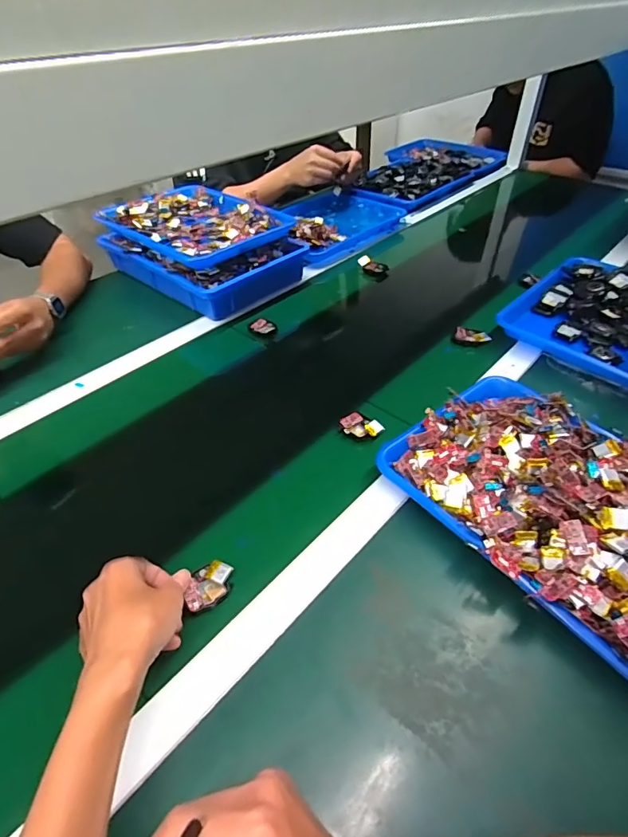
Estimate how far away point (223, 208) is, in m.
0.834
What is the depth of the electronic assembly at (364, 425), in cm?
58.9
